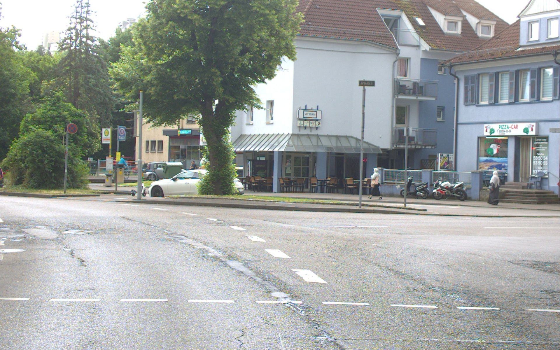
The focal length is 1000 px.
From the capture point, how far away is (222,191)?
38750 millimetres

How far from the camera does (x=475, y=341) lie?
8.68m

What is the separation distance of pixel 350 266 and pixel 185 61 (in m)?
24.8

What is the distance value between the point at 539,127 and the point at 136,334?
43105 mm

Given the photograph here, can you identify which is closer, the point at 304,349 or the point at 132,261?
the point at 304,349

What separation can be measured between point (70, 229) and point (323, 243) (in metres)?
5.36

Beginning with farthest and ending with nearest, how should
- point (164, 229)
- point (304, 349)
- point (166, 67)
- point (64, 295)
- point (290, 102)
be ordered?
point (290, 102) → point (166, 67) → point (164, 229) → point (64, 295) → point (304, 349)

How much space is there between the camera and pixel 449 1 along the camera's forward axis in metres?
64.6

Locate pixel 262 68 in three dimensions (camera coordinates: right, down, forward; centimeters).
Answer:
(-62, -395, 3867)

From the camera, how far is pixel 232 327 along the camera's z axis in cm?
891

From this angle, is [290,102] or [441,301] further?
[290,102]

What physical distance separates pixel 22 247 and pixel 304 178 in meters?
41.2

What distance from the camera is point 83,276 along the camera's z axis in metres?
12.5

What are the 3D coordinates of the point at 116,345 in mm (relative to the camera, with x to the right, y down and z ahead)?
(-1301, 1391, 8037)

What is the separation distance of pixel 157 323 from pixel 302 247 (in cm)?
853

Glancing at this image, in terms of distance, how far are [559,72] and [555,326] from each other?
40.9 meters

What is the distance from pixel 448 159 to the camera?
53.3 meters

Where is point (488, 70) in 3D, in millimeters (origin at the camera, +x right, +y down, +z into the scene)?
(11167, -5351, 53106)

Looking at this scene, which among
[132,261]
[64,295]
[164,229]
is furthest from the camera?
[164,229]

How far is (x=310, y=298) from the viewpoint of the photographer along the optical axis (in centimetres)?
1087

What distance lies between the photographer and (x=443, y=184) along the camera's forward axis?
160 feet

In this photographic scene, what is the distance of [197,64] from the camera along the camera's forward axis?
37280mm

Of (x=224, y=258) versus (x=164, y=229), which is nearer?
(x=224, y=258)
